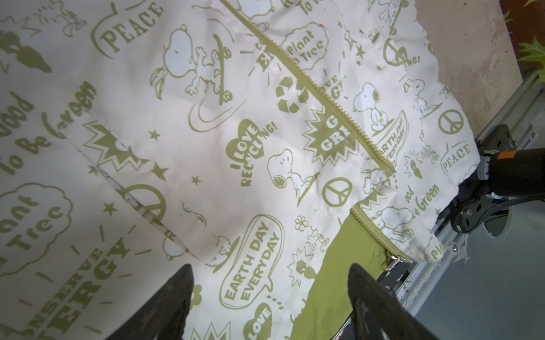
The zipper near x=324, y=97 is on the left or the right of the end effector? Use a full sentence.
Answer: Horizontally, the zipper near x=324, y=97 is offset from the gripper to the right.
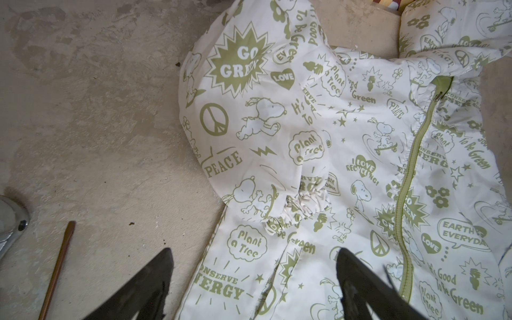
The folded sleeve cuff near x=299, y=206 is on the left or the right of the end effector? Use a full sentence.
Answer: Horizontally, the folded sleeve cuff near x=299, y=206 is offset from the gripper to the right.
